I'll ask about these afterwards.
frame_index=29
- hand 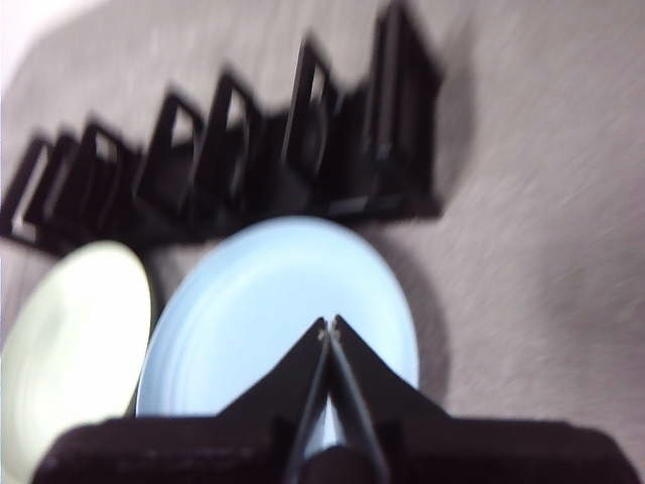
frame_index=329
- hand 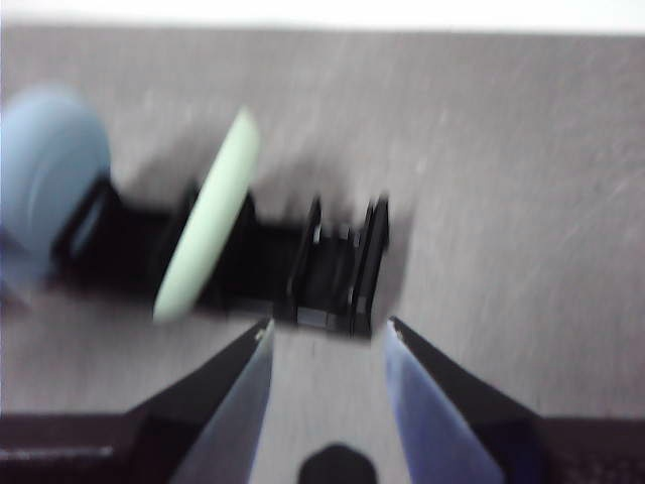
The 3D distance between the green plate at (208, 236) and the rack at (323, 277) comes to sixteen centimetres.
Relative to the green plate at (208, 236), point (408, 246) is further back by sixteen centimetres.
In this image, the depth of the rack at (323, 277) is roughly forty-six centimetres.
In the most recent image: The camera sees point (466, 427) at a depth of eight centimetres.
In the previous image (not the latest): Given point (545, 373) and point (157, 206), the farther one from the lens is point (157, 206).
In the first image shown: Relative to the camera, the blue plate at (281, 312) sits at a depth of thirty-one centimetres.
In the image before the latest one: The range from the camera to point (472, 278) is twenty-six centimetres.
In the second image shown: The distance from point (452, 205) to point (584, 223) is thirteen centimetres.
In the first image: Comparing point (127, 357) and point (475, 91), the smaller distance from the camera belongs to point (475, 91).
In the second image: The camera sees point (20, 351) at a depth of forty-six centimetres.
